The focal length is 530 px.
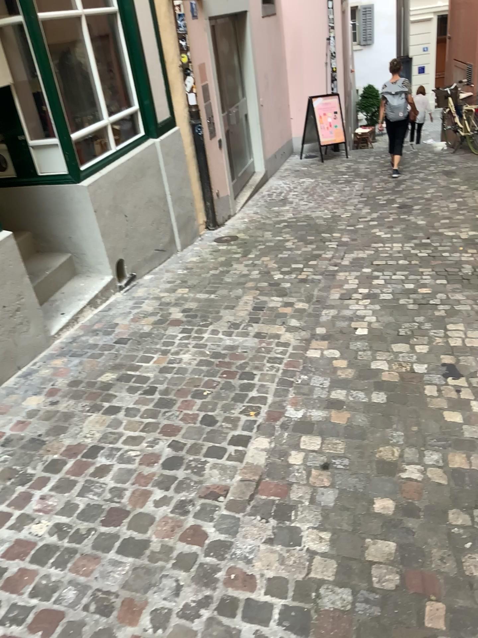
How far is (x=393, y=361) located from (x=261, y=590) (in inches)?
62.7

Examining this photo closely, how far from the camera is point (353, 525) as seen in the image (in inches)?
74.0

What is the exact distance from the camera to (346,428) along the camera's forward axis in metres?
2.40

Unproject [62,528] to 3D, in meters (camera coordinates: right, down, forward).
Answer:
(-0.65, 0.79, 1.95)

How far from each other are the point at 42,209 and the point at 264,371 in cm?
221

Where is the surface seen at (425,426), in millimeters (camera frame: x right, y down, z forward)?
(834, 506, 2355)

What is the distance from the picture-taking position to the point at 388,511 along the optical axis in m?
1.93

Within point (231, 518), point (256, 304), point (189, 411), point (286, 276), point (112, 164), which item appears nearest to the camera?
point (231, 518)

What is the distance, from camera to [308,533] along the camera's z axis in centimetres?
186

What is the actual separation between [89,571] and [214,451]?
28.6 inches

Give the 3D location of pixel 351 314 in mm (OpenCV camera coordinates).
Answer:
(759, 13, 3557)

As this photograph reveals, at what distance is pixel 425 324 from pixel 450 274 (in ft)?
3.29

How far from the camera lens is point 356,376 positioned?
282 centimetres

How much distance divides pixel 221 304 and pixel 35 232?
1.49 meters

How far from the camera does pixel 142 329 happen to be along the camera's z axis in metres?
3.55

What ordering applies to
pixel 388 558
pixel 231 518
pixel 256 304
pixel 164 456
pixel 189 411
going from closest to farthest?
pixel 388 558 < pixel 231 518 < pixel 164 456 < pixel 189 411 < pixel 256 304

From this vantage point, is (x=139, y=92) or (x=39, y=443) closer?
(x=39, y=443)

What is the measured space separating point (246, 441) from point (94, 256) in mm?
2215

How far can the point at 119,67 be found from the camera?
4.34 m

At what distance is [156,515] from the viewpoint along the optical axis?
1.98 metres

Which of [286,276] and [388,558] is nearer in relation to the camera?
[388,558]

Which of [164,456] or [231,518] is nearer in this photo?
[231,518]

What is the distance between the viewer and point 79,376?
3.02m
